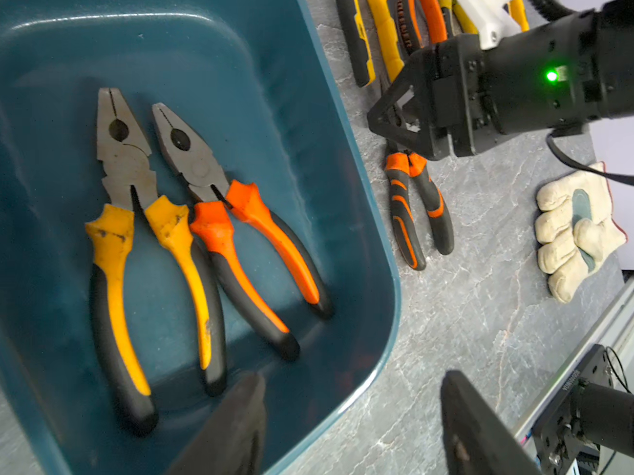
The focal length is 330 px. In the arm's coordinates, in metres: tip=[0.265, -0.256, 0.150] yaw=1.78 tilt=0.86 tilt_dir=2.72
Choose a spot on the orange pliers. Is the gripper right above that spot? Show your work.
Orange pliers: pixel (221, 196)
Where the gripper would land: (347, 389)
Gap right in the picture: about -0.012 m
Gap up in the picture: about 0.072 m
Picture right, in the arm's axes = (cos(yaw), sin(yaw)) = (cos(1.78), sin(1.78)) = (-0.208, 0.978)
Picture up, in the arm's axes = (-sin(yaw), cos(yaw)) = (-0.978, -0.208)
Move = gap right * picture right + gap up * picture up = -0.012 * (-0.208, 0.978) + 0.072 * (-0.978, -0.208) = (-0.068, -0.027) m
Goal = tip + move = (0.265, -0.256) + (-0.068, -0.027) = (0.197, -0.283) m
Length of the move = sqrt((-0.068)^2 + (-0.027)^2) = 0.073 m
Lined up (within 0.02 m)? 0.073 >= 0.02, so no
